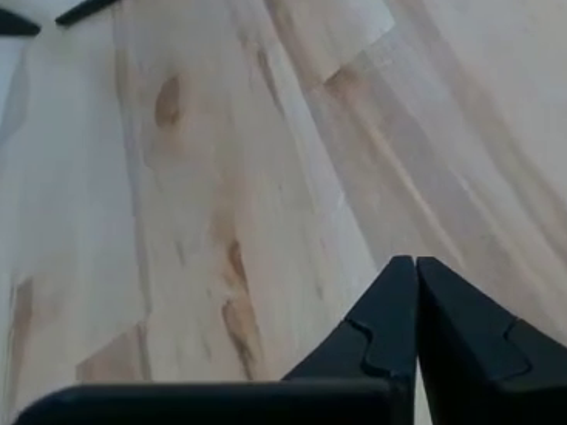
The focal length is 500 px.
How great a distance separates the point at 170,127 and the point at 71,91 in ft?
0.39

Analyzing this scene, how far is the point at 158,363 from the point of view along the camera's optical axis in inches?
7.29

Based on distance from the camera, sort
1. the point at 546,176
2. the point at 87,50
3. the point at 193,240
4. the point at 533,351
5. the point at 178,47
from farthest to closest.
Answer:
the point at 87,50
the point at 178,47
the point at 193,240
the point at 546,176
the point at 533,351

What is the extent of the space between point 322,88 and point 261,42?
5.1 cm

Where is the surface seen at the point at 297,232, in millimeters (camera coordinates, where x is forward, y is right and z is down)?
(167, 5, 6)

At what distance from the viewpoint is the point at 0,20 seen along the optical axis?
28.8cm

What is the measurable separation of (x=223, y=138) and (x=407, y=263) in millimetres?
130

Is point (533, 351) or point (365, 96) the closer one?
point (533, 351)

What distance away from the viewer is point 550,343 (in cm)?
6.4

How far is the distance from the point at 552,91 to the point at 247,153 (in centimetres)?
11.3

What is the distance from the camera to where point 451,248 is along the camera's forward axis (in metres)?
0.13

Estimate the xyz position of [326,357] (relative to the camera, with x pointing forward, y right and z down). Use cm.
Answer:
(6.3, 0.6, 1.8)

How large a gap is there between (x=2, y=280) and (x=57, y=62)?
154 millimetres

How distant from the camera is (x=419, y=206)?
0.459 feet

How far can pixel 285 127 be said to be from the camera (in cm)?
19.0

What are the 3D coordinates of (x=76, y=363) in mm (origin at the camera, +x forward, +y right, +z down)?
(215, -79, 59)

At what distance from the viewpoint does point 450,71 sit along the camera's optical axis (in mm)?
150

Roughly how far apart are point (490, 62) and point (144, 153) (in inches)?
6.44

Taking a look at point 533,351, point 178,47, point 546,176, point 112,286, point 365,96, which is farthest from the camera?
point 178,47

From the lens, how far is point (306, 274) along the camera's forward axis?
15.7 cm

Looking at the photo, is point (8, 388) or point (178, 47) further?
point (178, 47)

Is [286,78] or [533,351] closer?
[533,351]

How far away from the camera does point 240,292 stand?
17.3 centimetres
